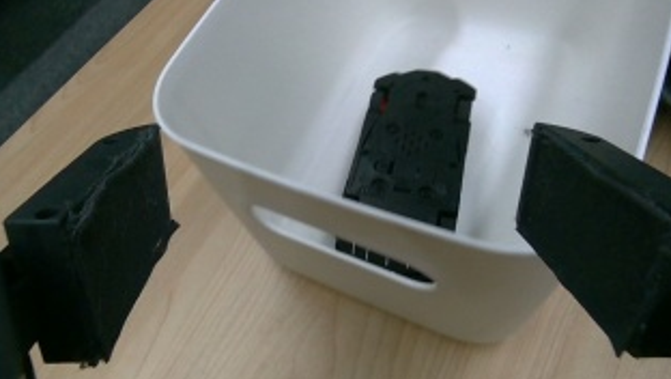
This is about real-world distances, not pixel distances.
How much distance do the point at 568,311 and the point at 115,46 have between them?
1.477 feet

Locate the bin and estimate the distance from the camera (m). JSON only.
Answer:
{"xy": [291, 48], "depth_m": 0.299}

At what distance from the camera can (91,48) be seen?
148.7 centimetres

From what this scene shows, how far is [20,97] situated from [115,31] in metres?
0.366

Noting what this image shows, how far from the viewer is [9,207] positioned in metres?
0.370

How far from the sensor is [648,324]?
7.3cm

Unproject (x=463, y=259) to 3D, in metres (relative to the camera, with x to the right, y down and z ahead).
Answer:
(0.043, 0.023, 0.161)

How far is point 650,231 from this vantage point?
0.070 meters

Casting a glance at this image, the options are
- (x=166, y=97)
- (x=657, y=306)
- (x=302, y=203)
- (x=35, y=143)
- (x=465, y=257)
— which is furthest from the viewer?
(x=35, y=143)

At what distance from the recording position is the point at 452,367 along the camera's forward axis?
260 mm

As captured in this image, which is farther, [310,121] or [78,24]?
[78,24]

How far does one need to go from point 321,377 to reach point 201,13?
361mm

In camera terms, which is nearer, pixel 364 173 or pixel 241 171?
pixel 241 171

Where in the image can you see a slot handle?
(345, 250)

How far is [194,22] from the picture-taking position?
45.0cm

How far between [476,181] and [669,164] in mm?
117

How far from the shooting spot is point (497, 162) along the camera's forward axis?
0.318m

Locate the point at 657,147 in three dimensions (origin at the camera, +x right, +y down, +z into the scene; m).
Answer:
(0.205, -0.027, 0.304)

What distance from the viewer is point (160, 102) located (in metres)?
0.207
